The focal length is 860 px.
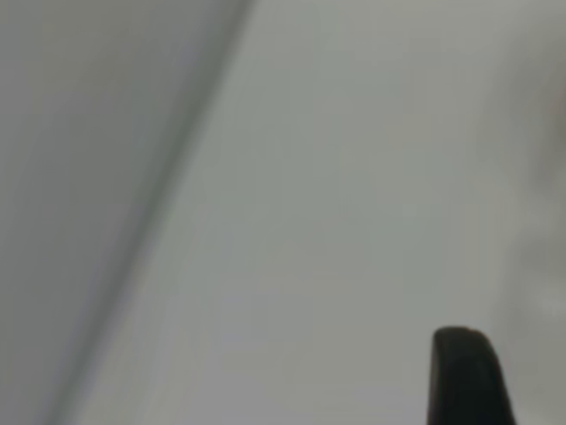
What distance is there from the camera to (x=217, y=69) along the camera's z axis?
25.10 inches

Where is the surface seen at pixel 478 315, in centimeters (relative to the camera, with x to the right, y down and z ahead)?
(12.7, 6.7, 55.8)

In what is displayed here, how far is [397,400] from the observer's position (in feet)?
1.891

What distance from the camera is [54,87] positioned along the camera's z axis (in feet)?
1.728

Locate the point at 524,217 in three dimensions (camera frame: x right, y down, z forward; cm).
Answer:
(15.5, 0.3, 54.8)

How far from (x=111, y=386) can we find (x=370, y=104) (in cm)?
28.8

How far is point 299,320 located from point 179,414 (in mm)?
117

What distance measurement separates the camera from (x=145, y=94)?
60.2 centimetres

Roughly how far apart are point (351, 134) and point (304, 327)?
0.455 feet

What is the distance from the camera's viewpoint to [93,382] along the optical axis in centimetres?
66.9

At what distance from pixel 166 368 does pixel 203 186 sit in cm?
13.7

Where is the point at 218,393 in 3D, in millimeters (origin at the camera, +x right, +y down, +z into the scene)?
(-46, 130, 628)

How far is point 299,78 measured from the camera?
612mm

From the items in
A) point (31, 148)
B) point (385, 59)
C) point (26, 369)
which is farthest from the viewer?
point (26, 369)

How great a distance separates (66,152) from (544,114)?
307 mm

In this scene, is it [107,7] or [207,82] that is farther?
[207,82]

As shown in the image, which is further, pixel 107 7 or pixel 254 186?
pixel 254 186

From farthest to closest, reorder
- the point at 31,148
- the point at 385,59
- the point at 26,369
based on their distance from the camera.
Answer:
1. the point at 26,369
2. the point at 385,59
3. the point at 31,148

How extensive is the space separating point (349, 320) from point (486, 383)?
1.603 feet

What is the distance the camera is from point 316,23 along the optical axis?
608mm

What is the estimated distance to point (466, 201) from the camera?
0.563m

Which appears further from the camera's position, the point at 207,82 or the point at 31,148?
the point at 207,82

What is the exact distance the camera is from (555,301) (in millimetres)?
540
